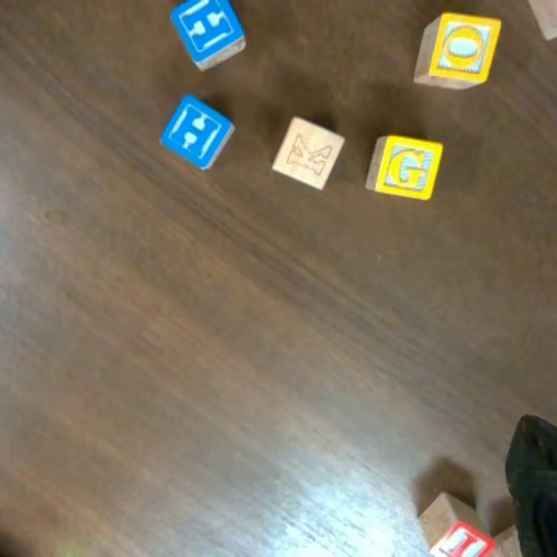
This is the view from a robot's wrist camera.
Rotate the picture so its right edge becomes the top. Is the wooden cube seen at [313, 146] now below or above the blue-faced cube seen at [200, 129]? above
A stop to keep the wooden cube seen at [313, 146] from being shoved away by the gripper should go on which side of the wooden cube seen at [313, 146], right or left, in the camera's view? right
